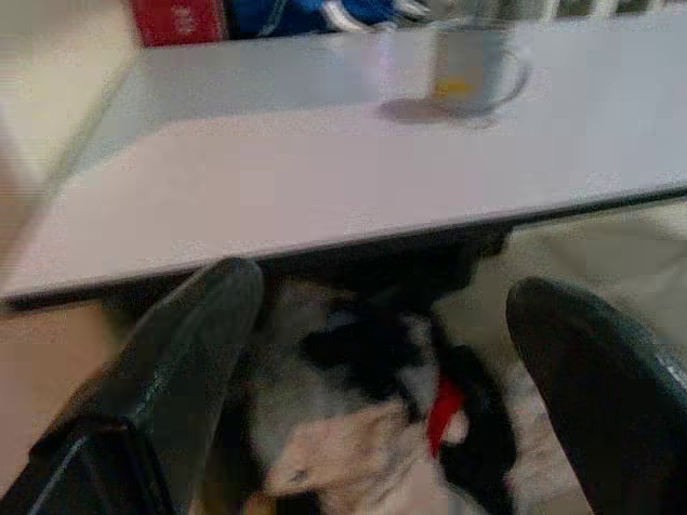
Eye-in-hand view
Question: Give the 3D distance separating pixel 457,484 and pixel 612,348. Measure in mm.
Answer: 705 mm

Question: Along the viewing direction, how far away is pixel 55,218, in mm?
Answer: 313 mm

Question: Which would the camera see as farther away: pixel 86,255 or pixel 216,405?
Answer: Pixel 86,255

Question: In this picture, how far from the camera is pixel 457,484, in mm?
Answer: 672 mm

